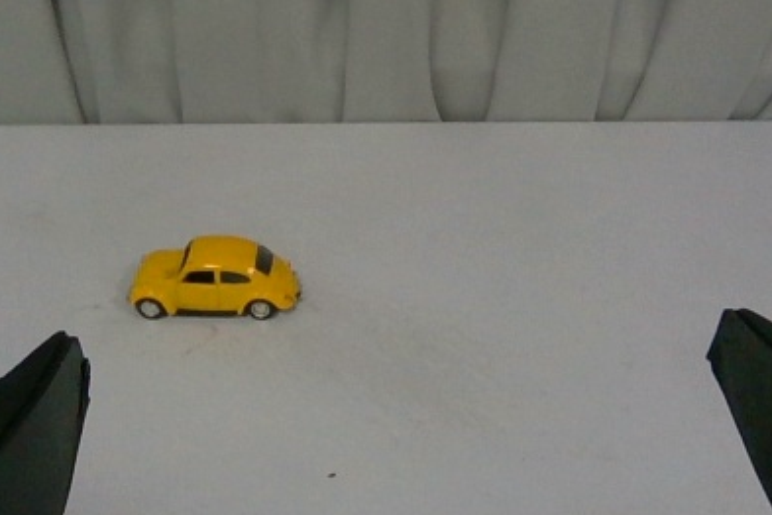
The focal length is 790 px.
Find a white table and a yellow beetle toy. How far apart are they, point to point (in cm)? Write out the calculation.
White table: at (499, 470), depth ≈ 39.0 cm
Yellow beetle toy: at (217, 284), depth ≈ 45.8 cm
Gap in the image plane ≈ 17.1 cm
Depth gap = 45.8 − 39.0 = 6.8 cm
Total distance = √(gap in the image plane² + depth gap²) = √(17.1² + 6.8²) = 18.4 cm
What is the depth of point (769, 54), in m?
0.637
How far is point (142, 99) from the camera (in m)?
0.667
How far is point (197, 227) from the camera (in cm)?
57.8
